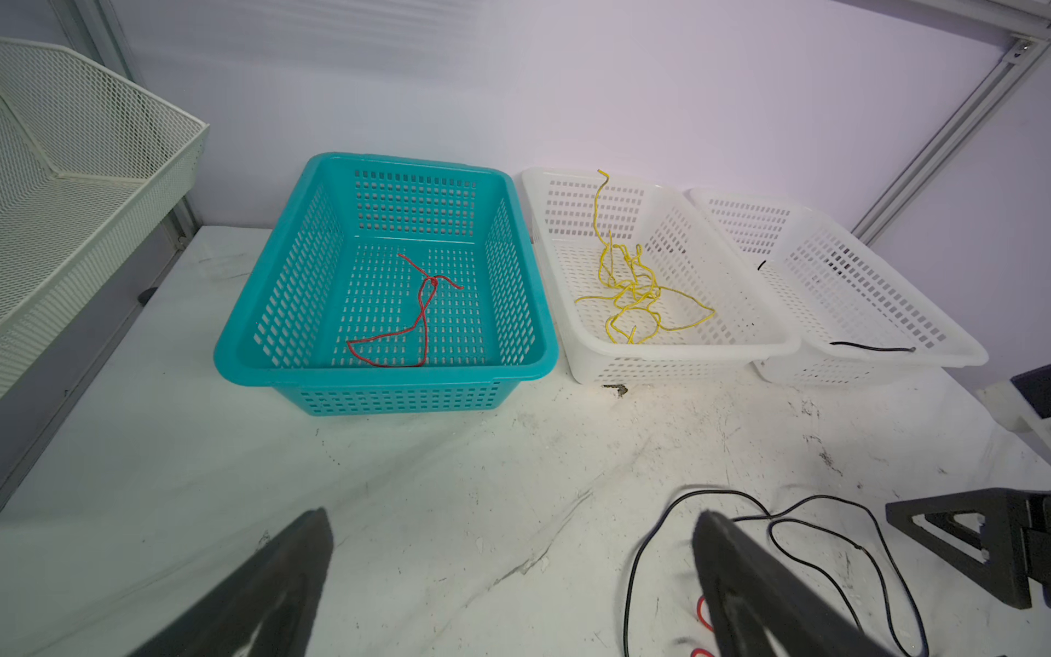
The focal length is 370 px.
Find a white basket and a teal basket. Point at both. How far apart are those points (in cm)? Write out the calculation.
White basket: pixel (651, 217), depth ≈ 62.0 cm
Teal basket: pixel (330, 288), depth ≈ 45.2 cm
Offset in the image plane ≈ 47.1 cm
Depth offset = 62.0 - 45.2 = 16.8 cm
Straight-line distance = sqrt(offset in the image plane^2 + depth offset^2) = sqrt(47.1^2 + 16.8^2) = 50.0 cm
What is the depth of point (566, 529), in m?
0.326
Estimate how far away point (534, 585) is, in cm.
29.4
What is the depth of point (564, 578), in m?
0.301
